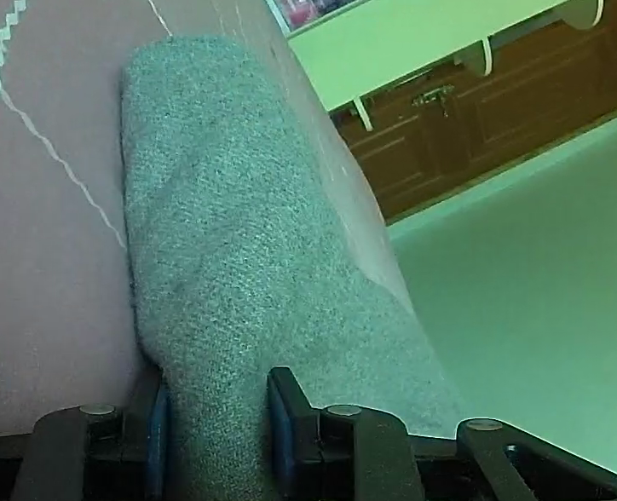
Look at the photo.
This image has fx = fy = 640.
- line length the brown wooden door located at [498, 118] to point [568, 413]: 4.5 ft
- distance from point [500, 146] to point [418, 60]: 3.8 ft
- point [562, 240] depth: 9.7 ft
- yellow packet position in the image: yellow packet not found
